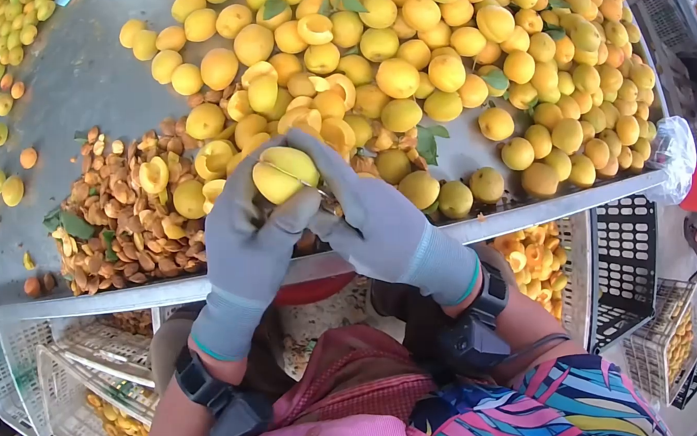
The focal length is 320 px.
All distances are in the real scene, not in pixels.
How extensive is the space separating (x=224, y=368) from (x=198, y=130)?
261 mm

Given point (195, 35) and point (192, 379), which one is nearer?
point (192, 379)

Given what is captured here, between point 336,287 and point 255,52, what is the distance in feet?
1.329

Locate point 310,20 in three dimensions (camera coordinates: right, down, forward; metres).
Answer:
(-0.046, -0.226, 0.315)

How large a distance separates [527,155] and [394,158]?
7.04 inches

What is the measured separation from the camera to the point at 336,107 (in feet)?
1.136

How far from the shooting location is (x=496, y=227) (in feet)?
1.109

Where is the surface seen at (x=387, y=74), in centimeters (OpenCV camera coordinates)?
(4.2, -16.0, 32.9)

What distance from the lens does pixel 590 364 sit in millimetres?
207

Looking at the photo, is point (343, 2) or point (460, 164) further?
point (460, 164)

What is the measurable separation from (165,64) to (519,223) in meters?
0.477

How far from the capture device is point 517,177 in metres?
0.397

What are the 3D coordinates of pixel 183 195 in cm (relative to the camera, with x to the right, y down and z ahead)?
(-18.8, -2.5, 32.7)

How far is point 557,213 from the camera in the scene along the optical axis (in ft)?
1.145

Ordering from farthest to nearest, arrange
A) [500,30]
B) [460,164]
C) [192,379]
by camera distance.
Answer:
[460,164] → [500,30] → [192,379]

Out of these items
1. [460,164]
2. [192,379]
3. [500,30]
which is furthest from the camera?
[460,164]

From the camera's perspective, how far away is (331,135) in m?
0.336

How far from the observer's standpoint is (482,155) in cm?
41.0

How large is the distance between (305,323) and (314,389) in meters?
0.416

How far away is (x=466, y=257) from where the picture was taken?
0.812 ft

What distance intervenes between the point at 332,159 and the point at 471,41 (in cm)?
26.3

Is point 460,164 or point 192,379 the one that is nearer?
point 192,379

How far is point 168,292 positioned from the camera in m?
0.304
